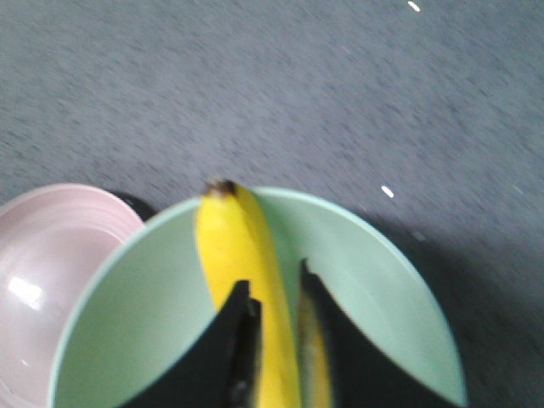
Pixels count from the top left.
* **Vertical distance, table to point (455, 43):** 0 mm.
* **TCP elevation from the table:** 180 mm.
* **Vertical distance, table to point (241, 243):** 105 mm.
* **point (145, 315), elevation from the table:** 52 mm.
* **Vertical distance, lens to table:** 298 mm.
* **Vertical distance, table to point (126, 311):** 66 mm.
